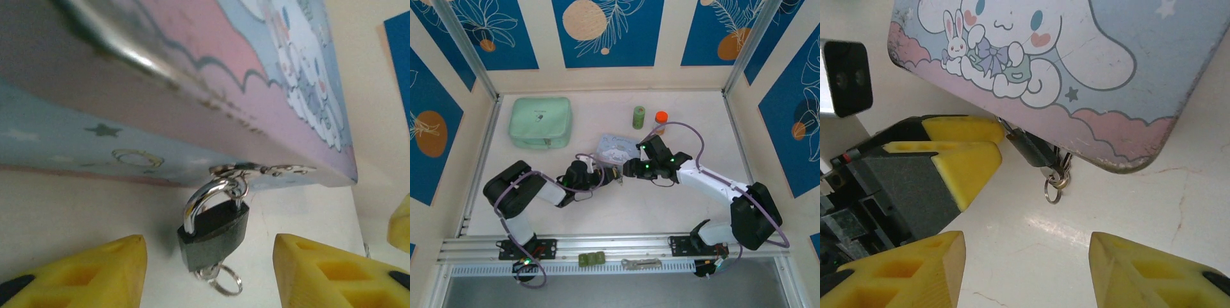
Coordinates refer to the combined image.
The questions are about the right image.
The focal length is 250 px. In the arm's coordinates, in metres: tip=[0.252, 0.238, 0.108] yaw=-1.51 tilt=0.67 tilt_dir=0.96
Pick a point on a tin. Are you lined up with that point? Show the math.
Tin: at (1089, 58)
Where the gripper would land if it went straight down: (1098, 194)
Error right in the picture ≈ 0.016 m, after correcting for the viewing angle (in raw pixels, the point is left of the landing spot)
Error up in the picture ≈ 0.070 m
Picture right, in the arm's axes = (cos(yaw), sin(yaw)) = (cos(-1.51), sin(-1.51)) = (0.061, -0.998)
Picture up, in the arm's axes = (-sin(yaw), cos(yaw)) = (0.998, 0.061)
Move = error right × picture right + error up × picture up = 0.016 × (0.061, -0.998) + 0.070 × (0.998, 0.061) = (0.071, -0.012) m
Goal = tip + move = (0.252, 0.238) + (0.071, -0.012) = (0.323, 0.226) m
Distance to move = √(0.071² + (-0.012)²) = 0.072 m
Lined up (within 0.02 m)? 0.072 ≥ 0.02, so no
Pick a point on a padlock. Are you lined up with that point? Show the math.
Padlock: at (1028, 147)
Where the gripper would land if it went straight down: (1098, 194)
Error right in the picture ≈ -0.038 m
Error up in the picture ≈ 0.032 m
Picture right, in the arm's axes = (cos(yaw), sin(yaw)) = (cos(-1.51), sin(-1.51)) = (0.061, -0.998)
Picture up, in the arm's axes = (-sin(yaw), cos(yaw)) = (0.998, 0.061)
Move = error right × picture right + error up × picture up = -0.038 × (0.061, -0.998) + 0.032 × (0.998, 0.061) = (0.030, 0.040) m
Goal = tip + move = (0.252, 0.238) + (0.030, 0.040) = (0.282, 0.278) m
Distance to move = √(0.030² + 0.040²) = 0.050 m
Lined up (within 0.02 m)? 0.050 ≥ 0.02, so no
